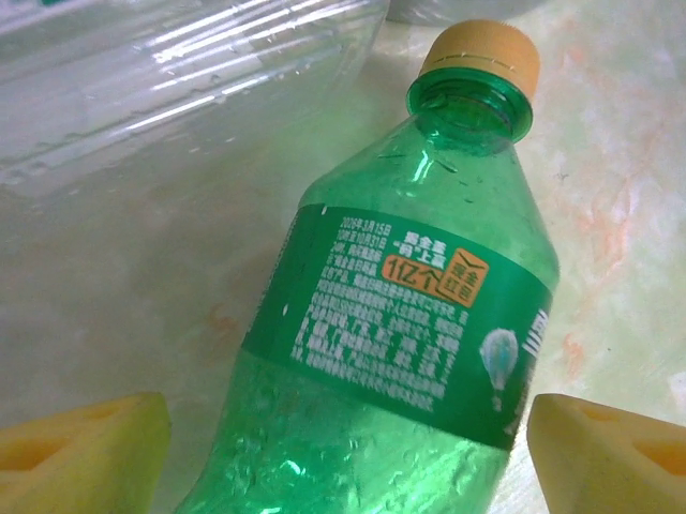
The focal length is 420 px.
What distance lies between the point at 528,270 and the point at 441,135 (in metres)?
0.034

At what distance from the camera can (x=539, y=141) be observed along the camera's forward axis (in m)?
0.157

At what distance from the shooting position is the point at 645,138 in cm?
17.4

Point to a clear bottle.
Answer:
(183, 75)

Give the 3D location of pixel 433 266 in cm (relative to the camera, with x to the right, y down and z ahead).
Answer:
(1.5, 0.2, 7.0)

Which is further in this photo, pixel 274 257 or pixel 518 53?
pixel 274 257

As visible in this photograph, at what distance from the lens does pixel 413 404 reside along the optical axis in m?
0.065

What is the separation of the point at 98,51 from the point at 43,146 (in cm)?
3.0

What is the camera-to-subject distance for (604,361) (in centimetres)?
15.5

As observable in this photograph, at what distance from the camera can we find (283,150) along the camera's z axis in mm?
127

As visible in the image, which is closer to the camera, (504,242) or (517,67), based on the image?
(504,242)

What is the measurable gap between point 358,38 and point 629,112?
0.120 metres

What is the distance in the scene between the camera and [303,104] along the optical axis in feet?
0.428

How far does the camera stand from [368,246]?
0.072m

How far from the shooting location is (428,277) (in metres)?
0.070

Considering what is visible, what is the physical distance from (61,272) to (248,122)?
2.54 inches

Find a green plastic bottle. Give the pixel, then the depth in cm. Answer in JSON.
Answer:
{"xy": [407, 322], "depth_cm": 6.7}

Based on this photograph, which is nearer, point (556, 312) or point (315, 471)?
point (315, 471)

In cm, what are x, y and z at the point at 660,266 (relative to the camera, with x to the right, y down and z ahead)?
(12.9, 0.4, 16.9)
